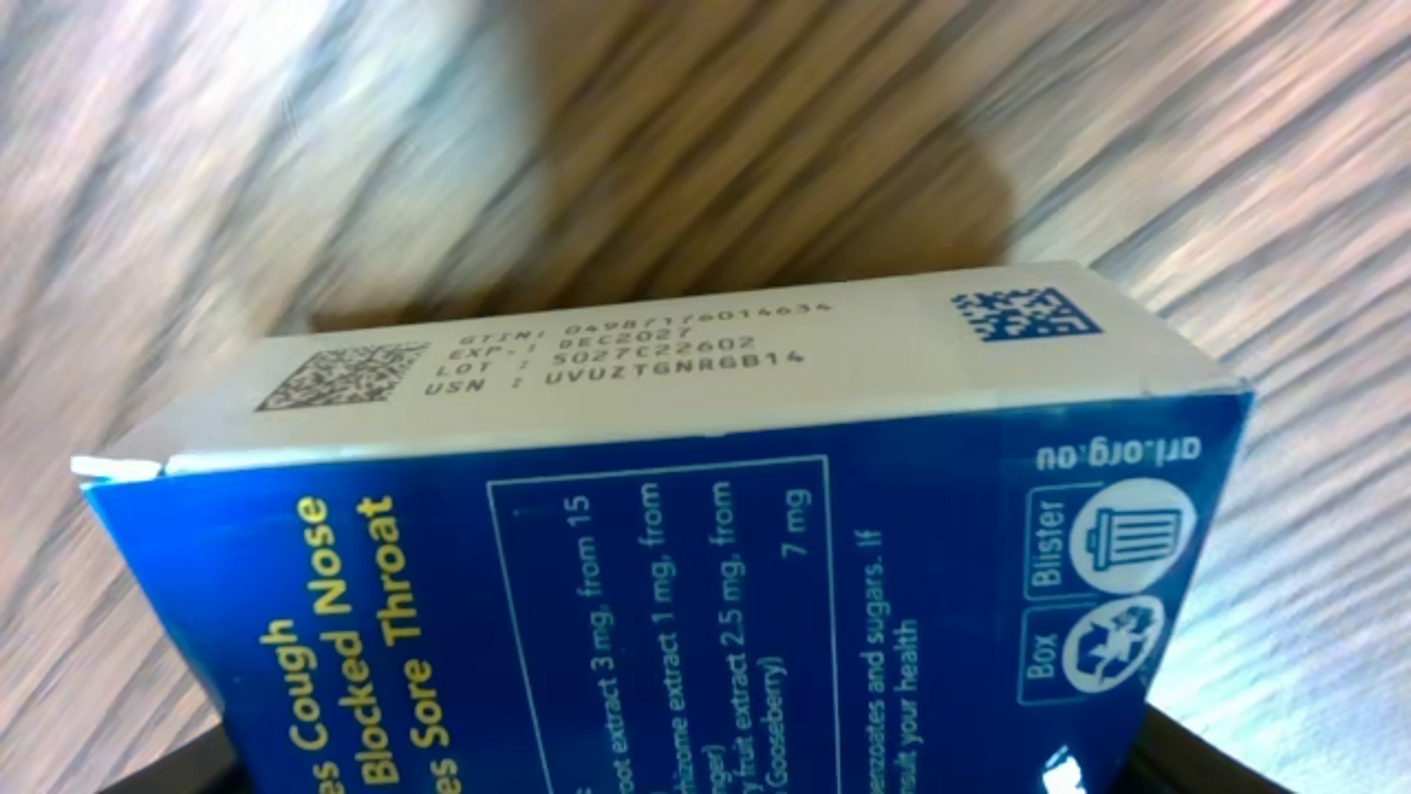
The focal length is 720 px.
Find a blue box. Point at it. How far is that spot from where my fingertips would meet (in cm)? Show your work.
Where the fingertips would meet: pixel (697, 656), depth ≈ 9.5 cm
Blue box: pixel (757, 541), depth ≈ 5.4 cm
Ahead = object depth - fingertip depth = 5.4 - 9.5 = -4.1 cm
Right of the fingertips ≈ 0.5 cm
Down from the fingertips ≈ -2.4 cm
Straight-line distance = √(ahead² + right² + down²) = √((-4.1)² + 0.5² + (-2.4)²) = 4.8 cm
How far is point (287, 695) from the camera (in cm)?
6.1
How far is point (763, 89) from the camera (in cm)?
6.8
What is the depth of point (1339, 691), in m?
0.111
